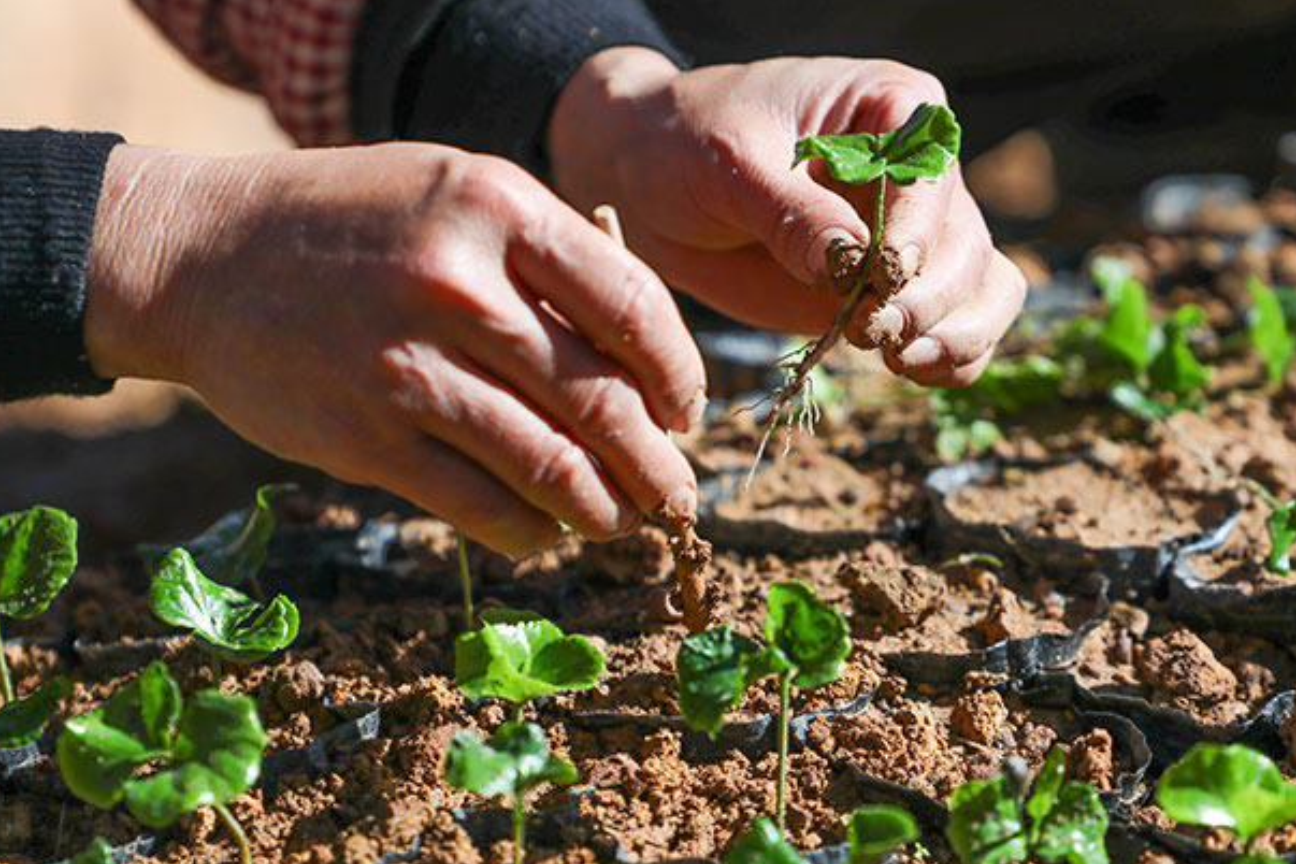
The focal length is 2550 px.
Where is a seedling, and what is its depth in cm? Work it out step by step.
Location: (860, 168)
Edges: (757, 461), (925, 104)
Apparent size = √((925 - 757)² + (461 - 104)²) = 395 px
Real size ≈ 8.2 cm
Distance from the camera = focal length · real size / apparent size = 2550 · 8.2 / 395 = 52.9 cm
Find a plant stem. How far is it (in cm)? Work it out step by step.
Location: (783, 753)
Edges: (781, 832), (787, 671)
Apparent size = √((787 - 781)² + (832 - 671)²) = 161 px
Real size ≈ 3.4 cm
Distance from the camera = focal length · real size / apparent size = 2550 · 3.4 / 161 = 53.9 cm
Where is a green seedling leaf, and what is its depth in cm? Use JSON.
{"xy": [1234, 792], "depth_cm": 51.1}
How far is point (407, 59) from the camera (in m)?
0.69
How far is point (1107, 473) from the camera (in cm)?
70.5
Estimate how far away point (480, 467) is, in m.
0.54
